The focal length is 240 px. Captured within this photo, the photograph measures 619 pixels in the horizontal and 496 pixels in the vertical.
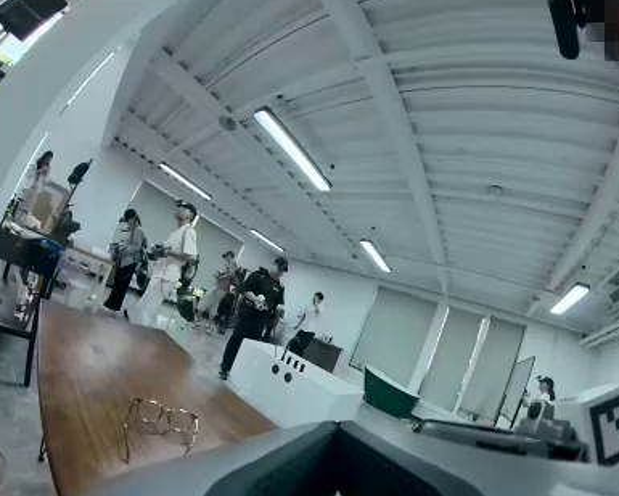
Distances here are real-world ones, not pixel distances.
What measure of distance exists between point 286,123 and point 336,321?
11.130 ft

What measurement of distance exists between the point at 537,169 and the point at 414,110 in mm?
1184

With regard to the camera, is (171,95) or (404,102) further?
(171,95)

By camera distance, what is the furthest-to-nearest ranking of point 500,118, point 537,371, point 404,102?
point 537,371 > point 404,102 > point 500,118

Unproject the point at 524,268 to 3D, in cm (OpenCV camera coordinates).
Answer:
(310.0, 16.0, 277.1)

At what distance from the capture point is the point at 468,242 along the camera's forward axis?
3.034 metres

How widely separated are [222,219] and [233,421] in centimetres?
481.3

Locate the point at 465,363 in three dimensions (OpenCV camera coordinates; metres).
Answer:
(2.774, 1.959, 3.472)

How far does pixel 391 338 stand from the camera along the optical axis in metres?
4.077

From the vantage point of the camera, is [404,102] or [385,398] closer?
[404,102]

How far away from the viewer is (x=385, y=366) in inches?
154.76

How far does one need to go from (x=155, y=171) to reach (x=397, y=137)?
4.947m

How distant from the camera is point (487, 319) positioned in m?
3.585

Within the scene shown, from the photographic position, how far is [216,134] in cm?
328.6

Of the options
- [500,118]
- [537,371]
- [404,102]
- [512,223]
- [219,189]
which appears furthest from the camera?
[219,189]

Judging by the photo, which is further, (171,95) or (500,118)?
(171,95)

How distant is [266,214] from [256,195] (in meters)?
0.578

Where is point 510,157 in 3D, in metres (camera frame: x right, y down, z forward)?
(1.666, -0.853, 1.678)

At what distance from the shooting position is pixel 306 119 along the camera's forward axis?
2460 millimetres

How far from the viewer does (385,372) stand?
3.884 metres

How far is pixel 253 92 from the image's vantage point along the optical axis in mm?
2362

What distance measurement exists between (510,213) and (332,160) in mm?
2105

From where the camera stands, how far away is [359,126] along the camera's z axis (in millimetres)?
2264
